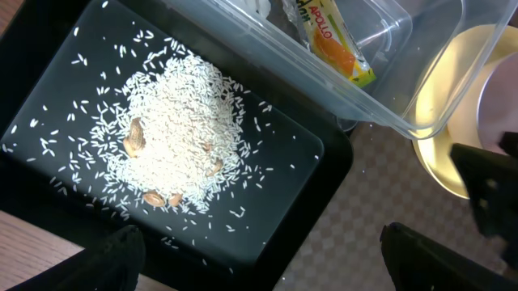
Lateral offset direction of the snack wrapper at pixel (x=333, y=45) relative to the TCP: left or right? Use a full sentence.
Aligning the TCP with the snack wrapper at pixel (x=333, y=45) requires a shift to the right.
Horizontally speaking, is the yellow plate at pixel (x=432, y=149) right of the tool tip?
yes
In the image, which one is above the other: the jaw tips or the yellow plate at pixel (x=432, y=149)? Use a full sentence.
The yellow plate at pixel (x=432, y=149) appears above the jaw tips in the image.
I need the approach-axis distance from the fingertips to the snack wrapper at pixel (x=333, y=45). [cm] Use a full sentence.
Looking down the gripper's axis, the fingertips are behind the snack wrapper at pixel (x=333, y=45) by 18.7 centimeters.
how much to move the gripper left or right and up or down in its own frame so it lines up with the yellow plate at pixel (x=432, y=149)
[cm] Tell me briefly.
Move 18.7 centimeters right and 5.5 centimeters down.
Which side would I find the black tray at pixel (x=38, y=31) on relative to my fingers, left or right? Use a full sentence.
With respect to the fingers, the black tray at pixel (x=38, y=31) is located on the left.
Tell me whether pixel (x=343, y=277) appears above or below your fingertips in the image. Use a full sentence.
In the image, pixel (x=343, y=277) is below the fingertips.
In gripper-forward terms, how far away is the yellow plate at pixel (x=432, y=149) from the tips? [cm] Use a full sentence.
The along-axis distance from the fingertips to the yellow plate at pixel (x=432, y=149) works out to 18.3 centimeters.
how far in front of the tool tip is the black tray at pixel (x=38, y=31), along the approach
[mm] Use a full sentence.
The approach-axis offset between the TCP and the black tray at pixel (x=38, y=31) is 145 millimeters.
